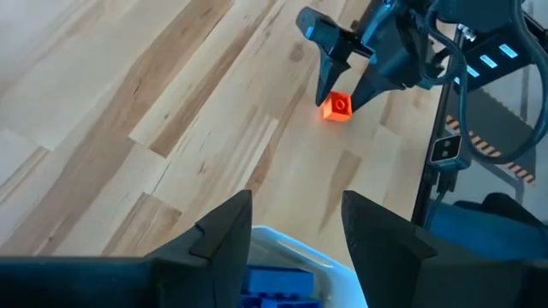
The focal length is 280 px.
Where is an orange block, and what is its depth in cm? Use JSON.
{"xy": [336, 106], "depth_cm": 36.3}
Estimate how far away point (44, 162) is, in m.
0.263
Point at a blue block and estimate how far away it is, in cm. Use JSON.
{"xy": [269, 281], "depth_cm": 26.0}
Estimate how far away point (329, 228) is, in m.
0.347
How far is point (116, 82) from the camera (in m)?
0.299
